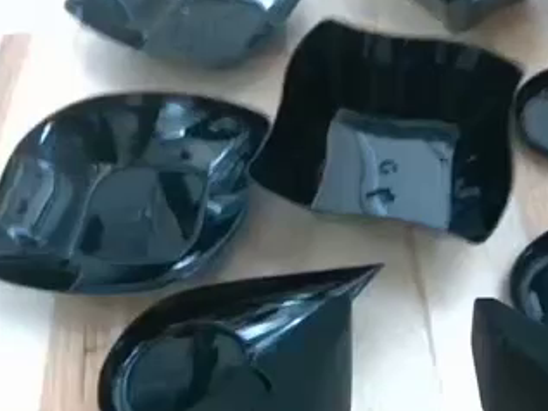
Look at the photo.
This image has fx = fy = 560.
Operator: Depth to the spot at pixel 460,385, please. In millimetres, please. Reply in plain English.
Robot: The spot at pixel 460,385 is at a depth of 179 millimeters.
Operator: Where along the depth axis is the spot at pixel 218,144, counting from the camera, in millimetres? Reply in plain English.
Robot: Looking through the camera, the spot at pixel 218,144 is about 213 millimeters away.
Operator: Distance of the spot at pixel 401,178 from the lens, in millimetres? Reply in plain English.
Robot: Along the camera's viewing axis, the spot at pixel 401,178 is 221 millimeters out.
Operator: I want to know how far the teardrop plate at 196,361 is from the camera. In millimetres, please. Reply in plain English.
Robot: Measured from the camera, the teardrop plate at 196,361 is 194 millimeters away.
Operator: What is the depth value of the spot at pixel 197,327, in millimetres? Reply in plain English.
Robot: The z-distance from the camera to the spot at pixel 197,327 is 200 millimeters.
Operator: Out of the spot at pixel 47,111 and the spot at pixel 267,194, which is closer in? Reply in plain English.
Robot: In this photo, of the spot at pixel 47,111 and the spot at pixel 267,194, the one closer to the camera is the spot at pixel 267,194.
